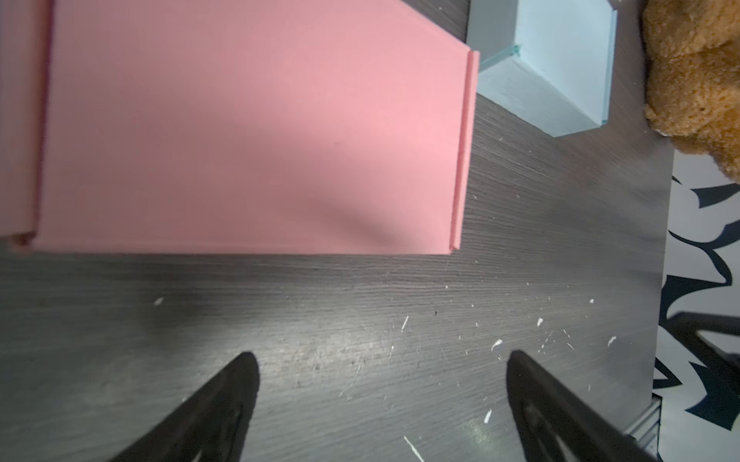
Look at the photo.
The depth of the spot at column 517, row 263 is 25cm.
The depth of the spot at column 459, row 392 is 21cm.
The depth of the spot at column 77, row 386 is 9cm.
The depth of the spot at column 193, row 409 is 7cm.
